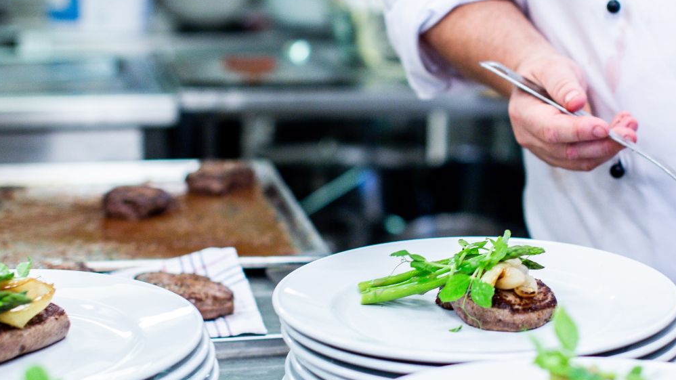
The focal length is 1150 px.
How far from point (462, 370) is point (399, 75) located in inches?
114

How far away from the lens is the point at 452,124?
493 centimetres

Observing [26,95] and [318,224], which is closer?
[26,95]

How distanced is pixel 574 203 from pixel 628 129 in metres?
0.46

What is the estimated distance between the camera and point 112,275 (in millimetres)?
1361

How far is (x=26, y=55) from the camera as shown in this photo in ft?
13.8

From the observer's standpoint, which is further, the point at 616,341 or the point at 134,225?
the point at 134,225

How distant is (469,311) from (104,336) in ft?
1.22

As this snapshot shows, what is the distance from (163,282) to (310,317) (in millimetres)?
469

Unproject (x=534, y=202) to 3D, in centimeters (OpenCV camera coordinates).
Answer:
(35, 2, 204)

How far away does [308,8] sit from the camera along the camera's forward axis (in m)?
4.84

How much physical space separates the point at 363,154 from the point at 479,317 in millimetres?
3201

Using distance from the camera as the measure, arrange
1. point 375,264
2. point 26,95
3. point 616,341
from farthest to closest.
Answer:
point 26,95 → point 375,264 → point 616,341

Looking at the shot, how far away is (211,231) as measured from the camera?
6.92 ft

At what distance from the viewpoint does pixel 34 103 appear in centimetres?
332

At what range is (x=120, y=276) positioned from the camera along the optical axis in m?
1.38

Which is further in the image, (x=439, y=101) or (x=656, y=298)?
(x=439, y=101)

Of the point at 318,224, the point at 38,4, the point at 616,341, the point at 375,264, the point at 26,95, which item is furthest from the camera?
the point at 38,4

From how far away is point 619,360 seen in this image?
1.00 m

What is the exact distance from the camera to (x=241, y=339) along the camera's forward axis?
1421 mm

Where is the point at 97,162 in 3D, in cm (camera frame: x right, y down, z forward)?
(-69, -8, 340)

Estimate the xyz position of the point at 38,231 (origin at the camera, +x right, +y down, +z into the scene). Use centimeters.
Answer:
(-53, 7, 211)

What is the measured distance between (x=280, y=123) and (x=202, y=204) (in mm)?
2494
